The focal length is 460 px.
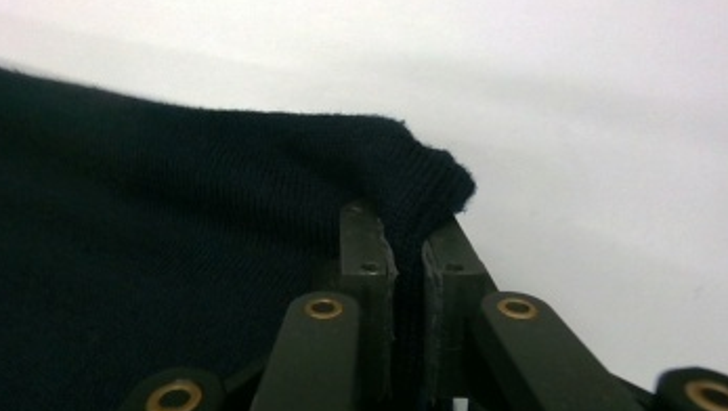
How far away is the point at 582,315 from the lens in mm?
128

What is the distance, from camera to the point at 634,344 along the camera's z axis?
12.4 centimetres

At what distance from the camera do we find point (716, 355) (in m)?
0.123

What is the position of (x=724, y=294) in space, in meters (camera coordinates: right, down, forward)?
(0.102, 0.025, 0.130)

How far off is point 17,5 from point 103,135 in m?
0.112

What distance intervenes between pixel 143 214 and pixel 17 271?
0.035 m

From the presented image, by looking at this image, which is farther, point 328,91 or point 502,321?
point 328,91

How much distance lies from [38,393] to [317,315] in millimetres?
72

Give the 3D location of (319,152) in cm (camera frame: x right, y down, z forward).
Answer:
(-1.3, -1.5, 13.1)

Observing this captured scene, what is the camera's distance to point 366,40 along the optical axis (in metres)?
0.181

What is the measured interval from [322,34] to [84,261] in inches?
4.75

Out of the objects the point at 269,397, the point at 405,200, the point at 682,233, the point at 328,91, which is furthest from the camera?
the point at 328,91

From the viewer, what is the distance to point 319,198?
12.2 centimetres

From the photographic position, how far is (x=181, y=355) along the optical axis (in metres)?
0.098

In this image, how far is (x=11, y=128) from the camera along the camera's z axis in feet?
0.516

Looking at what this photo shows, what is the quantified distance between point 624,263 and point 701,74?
86 millimetres

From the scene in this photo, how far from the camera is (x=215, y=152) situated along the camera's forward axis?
0.137m

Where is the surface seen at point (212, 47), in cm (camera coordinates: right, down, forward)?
(-6.1, -6.4, 18.3)

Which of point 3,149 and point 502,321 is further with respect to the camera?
point 3,149

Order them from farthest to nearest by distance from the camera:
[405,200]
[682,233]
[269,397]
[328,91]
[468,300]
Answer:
[328,91]
[682,233]
[405,200]
[468,300]
[269,397]

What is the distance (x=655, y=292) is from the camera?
0.131 meters

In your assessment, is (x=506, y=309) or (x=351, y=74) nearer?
(x=506, y=309)

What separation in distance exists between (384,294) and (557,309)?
72mm
